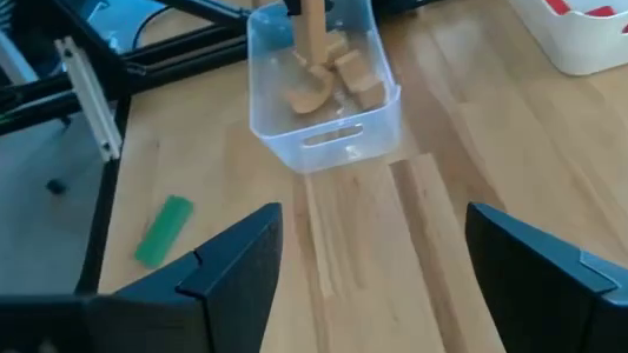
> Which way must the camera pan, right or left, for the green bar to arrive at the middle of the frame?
Left
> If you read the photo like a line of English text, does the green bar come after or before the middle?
Before
